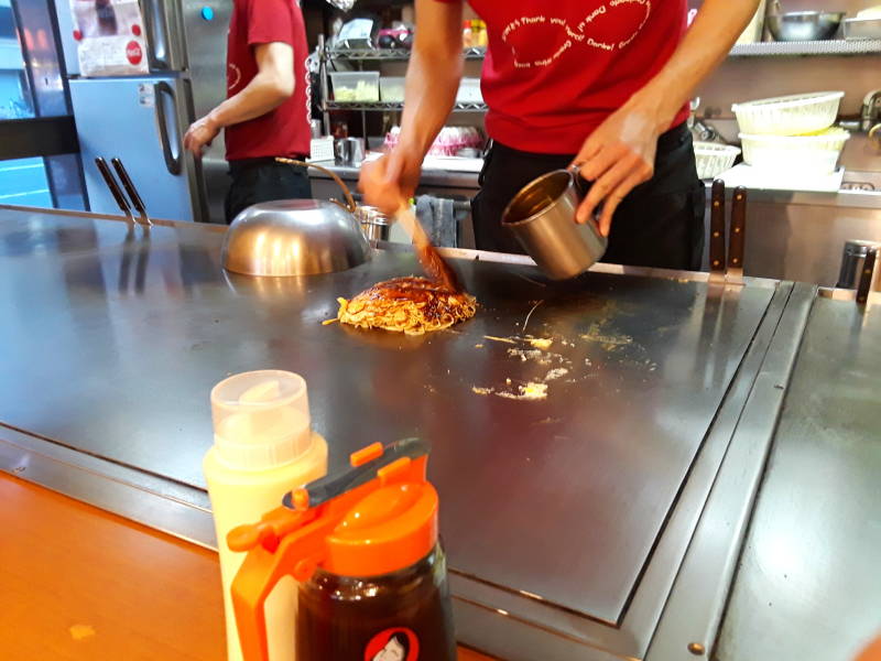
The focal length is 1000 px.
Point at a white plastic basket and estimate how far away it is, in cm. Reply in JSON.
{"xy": [789, 114], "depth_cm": 233.9}
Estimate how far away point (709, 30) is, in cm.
129.8
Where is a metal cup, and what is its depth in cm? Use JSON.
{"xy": [554, 225], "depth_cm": 125.7}
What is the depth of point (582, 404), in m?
1.087
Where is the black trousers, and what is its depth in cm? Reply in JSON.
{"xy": [634, 219], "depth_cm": 155.5}
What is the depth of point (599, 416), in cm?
106.2
